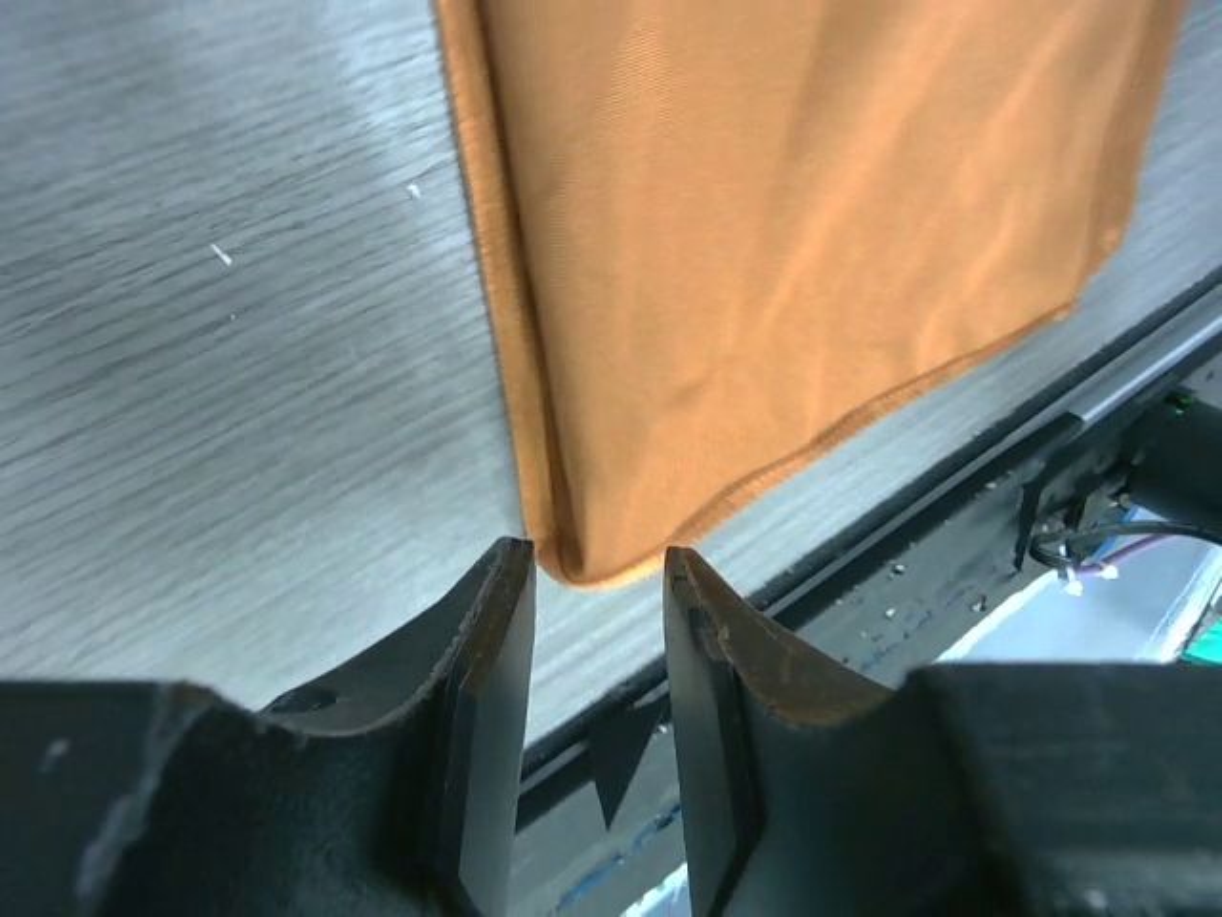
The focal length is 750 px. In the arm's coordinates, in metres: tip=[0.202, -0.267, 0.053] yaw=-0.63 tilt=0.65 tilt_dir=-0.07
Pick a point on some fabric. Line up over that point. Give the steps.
Fabric: at (760, 218)
Where the gripper would land: (501, 462)
Error right in the image ≈ 0.075 m
Error up in the image ≈ 0.048 m
Image right, in the arm's axes = (cos(yaw), sin(yaw)) = (cos(-0.63), sin(-0.63)) = (0.808, -0.589)
Image up, in the arm's axes = (-sin(yaw), cos(yaw)) = (0.589, 0.808)
Move = error right × image right + error up × image up = 0.075 × (0.808, -0.589) + 0.048 × (0.589, 0.808) = (0.089, -0.005) m
Goal = tip + move = (0.202, -0.267) + (0.089, -0.005) = (0.291, -0.272) m
Distance to move = √(0.089² + (-0.005)²) = 0.089 m
Lined up already (within 0.02 m)? 0.089 ≥ 0.02, so no
